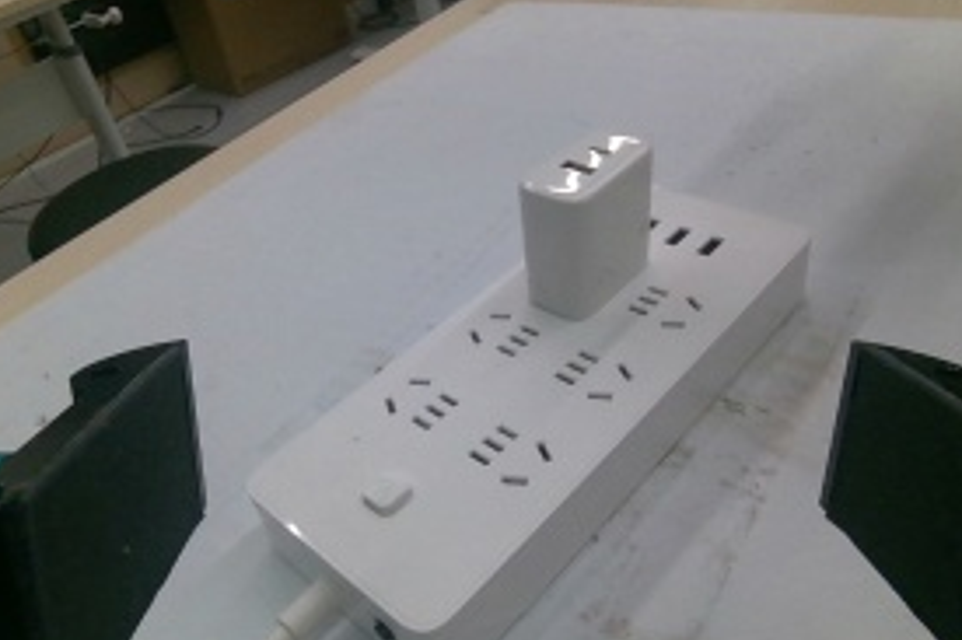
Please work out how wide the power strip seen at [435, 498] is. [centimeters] 8.9 cm
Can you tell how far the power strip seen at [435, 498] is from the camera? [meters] 0.217 m
